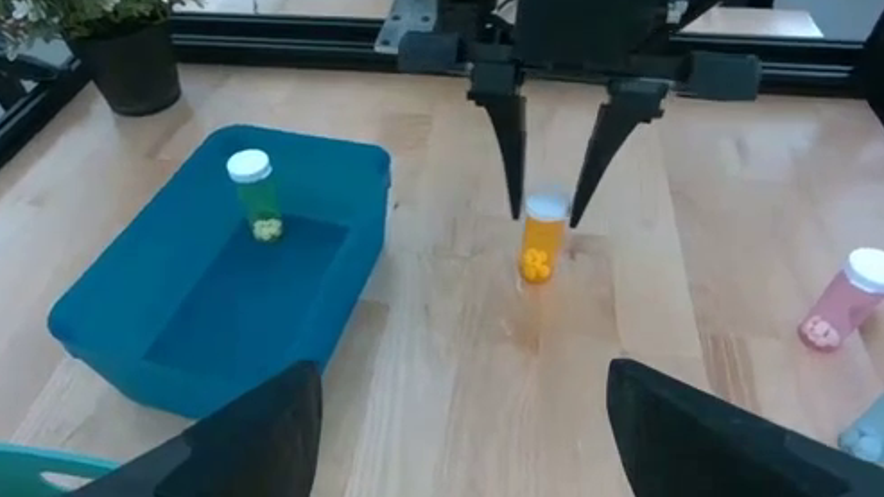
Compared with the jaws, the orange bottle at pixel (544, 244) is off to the right.
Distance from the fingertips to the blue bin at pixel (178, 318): 29.8 centimetres.
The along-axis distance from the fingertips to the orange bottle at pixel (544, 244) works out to 24.3 centimetres.
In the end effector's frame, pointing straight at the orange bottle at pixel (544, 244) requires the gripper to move down.
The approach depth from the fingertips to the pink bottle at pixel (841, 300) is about 19.2 centimetres.
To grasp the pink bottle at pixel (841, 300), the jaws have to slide right.
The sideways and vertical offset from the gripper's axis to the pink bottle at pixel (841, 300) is 21.8 centimetres right and 5.7 centimetres down.
